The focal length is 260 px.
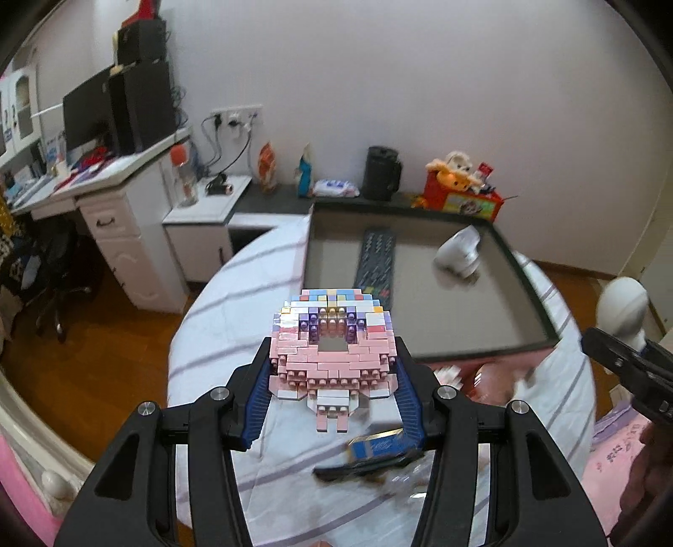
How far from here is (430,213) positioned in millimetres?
360

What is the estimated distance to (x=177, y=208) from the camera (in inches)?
37.10

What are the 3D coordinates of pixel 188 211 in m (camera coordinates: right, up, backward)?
(-0.580, 0.266, -0.922)

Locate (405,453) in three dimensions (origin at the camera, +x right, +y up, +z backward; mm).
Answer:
(60, -141, -166)

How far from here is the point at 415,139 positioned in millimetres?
1009

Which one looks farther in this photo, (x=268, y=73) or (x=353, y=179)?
(x=353, y=179)

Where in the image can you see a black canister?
(381, 179)

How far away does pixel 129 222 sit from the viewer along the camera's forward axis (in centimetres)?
70.3

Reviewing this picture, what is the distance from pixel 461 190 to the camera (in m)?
0.91

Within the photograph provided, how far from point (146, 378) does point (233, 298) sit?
971mm

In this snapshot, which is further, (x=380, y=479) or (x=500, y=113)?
(x=500, y=113)

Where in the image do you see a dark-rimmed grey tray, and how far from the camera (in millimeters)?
(483, 301), 301 millimeters

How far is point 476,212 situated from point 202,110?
1.32m

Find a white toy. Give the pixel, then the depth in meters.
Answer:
(459, 253), 0.309 meters

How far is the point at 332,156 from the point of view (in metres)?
1.09

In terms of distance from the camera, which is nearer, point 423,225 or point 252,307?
point 252,307

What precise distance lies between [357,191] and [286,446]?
3.578 ft

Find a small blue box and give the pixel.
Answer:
(379, 446)

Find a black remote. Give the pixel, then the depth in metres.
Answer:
(377, 265), 0.316 metres

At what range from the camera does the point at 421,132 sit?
978 millimetres

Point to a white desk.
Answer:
(126, 202)

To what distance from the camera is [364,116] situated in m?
0.95

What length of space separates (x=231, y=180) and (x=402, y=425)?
1.21 meters
